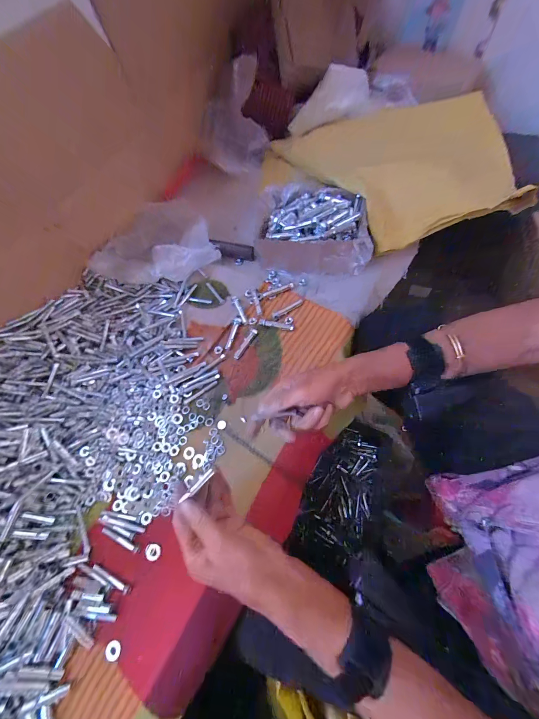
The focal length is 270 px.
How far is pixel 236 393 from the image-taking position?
411 millimetres

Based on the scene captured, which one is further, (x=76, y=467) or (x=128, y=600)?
(x=76, y=467)

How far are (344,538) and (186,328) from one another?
522 mm

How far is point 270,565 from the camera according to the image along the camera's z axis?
0.828 ft

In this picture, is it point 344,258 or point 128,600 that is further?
point 344,258

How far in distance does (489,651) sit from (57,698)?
470mm

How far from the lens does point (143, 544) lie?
0.34 m

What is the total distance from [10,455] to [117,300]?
280mm

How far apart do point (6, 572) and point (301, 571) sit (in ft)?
1.18

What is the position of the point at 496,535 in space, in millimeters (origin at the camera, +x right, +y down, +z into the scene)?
(260, 201, 314)

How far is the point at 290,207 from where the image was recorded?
470 mm

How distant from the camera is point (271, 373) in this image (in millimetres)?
421

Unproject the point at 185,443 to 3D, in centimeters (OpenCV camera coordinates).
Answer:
(-12.0, 12.0, 39.0)

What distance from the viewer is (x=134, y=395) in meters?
0.41

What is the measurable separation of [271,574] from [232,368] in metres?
0.26

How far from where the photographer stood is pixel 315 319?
44.1cm

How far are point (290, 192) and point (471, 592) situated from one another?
62.6 cm

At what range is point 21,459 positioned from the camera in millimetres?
361

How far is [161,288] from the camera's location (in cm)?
49.8

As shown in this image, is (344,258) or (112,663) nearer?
(112,663)

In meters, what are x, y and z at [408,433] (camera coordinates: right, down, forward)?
(0.317, 0.168, 0.624)
